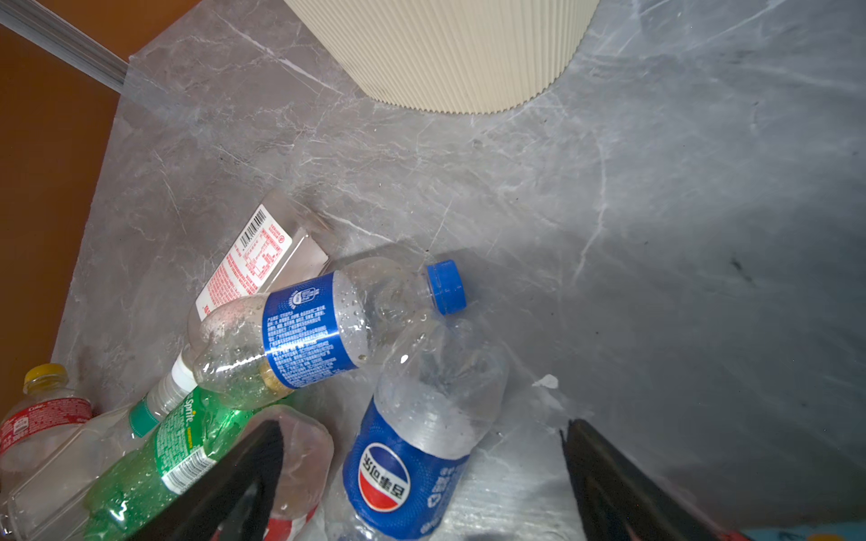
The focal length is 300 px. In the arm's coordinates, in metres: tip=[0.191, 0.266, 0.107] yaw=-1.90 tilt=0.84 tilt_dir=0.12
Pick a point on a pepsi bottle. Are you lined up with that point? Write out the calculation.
Pepsi bottle: pixel (412, 450)
Spot straight below the gripper: (458, 413)
Gap right in the image ~ -0.021 m
Gap up in the image ~ -0.016 m
Image right, in the arm's axes = (cos(yaw), sin(yaw)) = (cos(-1.90), sin(-1.90)) = (-0.323, -0.946)
Image up, in the arm's axes = (-sin(yaw), cos(yaw)) = (0.946, -0.323)
Move = gap right * image right + gap up * image up = -0.021 * (-0.323, -0.946) + (-0.016) * (0.946, -0.323) = (-0.008, 0.025) m
New position = tip + move = (0.191, 0.266) + (-0.008, 0.025) = (0.183, 0.291) m
Length of the move = sqrt((-0.008)**2 + 0.025**2) = 0.026 m
Lined up (within 0.02 m)? 0.026 >= 0.02, so no
